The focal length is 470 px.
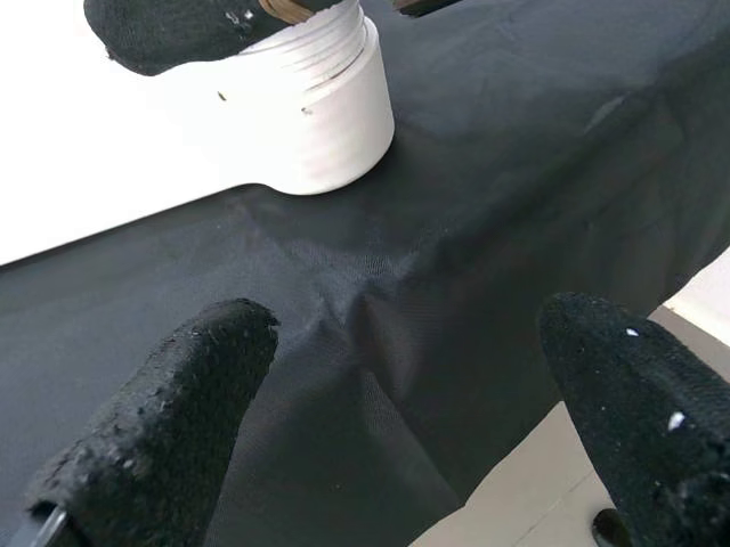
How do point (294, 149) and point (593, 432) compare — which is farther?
point (294, 149)

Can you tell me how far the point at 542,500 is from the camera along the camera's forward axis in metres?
0.728

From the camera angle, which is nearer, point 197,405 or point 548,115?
point 197,405

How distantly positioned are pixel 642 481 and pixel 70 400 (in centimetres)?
19.0

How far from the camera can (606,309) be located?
8.7 centimetres

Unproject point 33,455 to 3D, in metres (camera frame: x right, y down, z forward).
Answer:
(-0.122, 0.066, 0.166)

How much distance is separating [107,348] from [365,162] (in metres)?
0.136

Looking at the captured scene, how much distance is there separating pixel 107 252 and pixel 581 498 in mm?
766

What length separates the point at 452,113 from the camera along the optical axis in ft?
0.760

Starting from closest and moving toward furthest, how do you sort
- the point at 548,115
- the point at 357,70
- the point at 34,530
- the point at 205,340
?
the point at 34,530 → the point at 205,340 → the point at 357,70 → the point at 548,115

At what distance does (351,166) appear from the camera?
210 millimetres

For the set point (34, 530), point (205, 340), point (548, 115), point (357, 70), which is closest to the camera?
point (34, 530)

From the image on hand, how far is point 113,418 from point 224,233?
161 millimetres

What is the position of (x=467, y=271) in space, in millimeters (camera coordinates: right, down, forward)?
(41, -1, 193)

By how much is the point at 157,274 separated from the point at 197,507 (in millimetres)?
159

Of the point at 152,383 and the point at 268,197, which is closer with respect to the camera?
the point at 152,383

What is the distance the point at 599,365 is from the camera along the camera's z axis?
79 millimetres

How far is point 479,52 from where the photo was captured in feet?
0.827

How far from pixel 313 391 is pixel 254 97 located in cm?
11.2

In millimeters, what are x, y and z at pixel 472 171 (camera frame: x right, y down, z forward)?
(47, -46, 209)

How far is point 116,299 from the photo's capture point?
0.663ft

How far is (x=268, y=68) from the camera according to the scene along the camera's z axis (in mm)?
157

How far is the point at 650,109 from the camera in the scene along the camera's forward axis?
0.749ft
